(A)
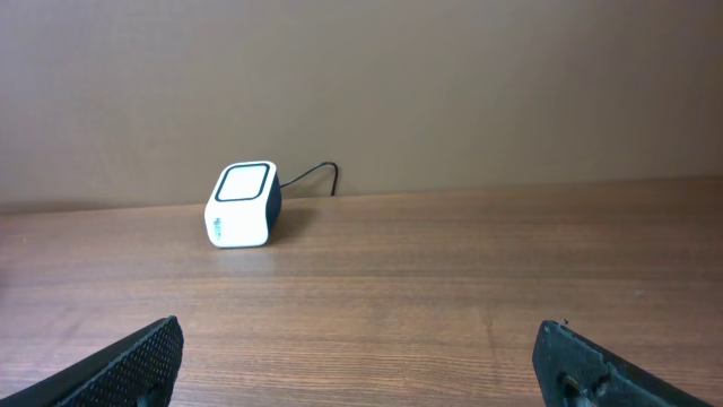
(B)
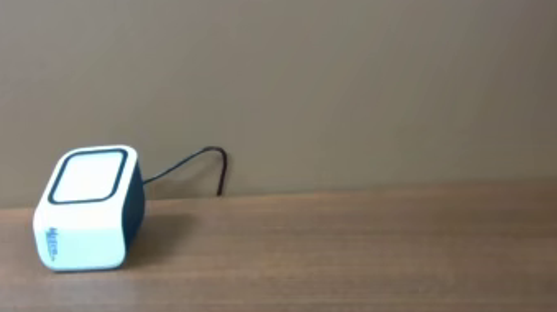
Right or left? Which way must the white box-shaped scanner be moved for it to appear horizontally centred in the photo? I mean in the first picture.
right

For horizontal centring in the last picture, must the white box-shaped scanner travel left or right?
right

